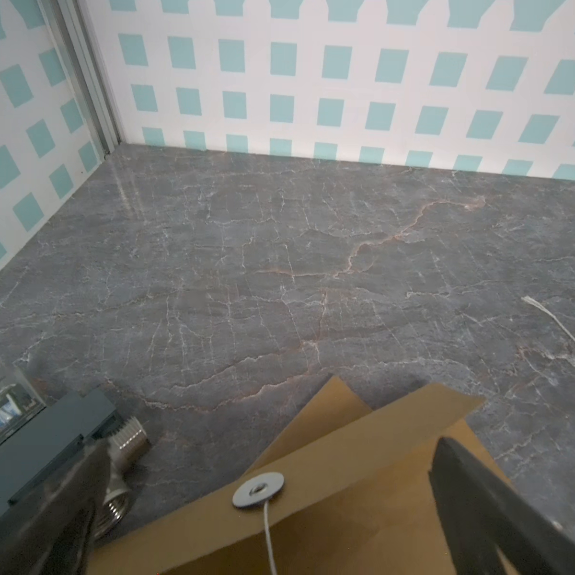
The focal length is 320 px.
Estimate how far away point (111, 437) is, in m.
0.16
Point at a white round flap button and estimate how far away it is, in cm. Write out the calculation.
Pixel: (261, 486)
Endpoints: (233, 504), (282, 475)
Size in pixels = sqrt((282 - 233)^2 + (504 - 475)^2) = 57 px
Real size ≈ 2.4 cm
Distance = focal length * real size / size in pixels = 320 * 2.4 / 57 = 13.5 cm
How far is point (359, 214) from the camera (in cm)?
32.1
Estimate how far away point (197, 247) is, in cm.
28.7
